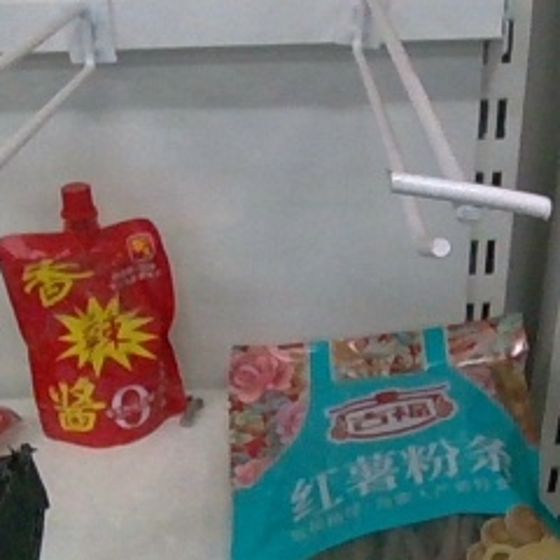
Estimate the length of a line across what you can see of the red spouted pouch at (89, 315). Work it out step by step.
True span ≈ 9.4 cm
Endpoints: (22, 333), (173, 293)
Span in pixels = √((173 − 22)² + (333 − 293)²) = 156 px
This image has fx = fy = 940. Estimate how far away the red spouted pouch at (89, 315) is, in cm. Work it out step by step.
Distance = focal length × true span ÷ span in pixels = 940 × 9.4 ÷ 156 = 56.6 cm
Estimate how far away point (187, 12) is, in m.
0.498
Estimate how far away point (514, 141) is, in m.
0.596
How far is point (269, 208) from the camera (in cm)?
59.3
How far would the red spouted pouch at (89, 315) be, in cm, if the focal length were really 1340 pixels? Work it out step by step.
Distance = focal length × true span ÷ span in pixels = 1340 × 9.4 ÷ 156 = 80.7 cm
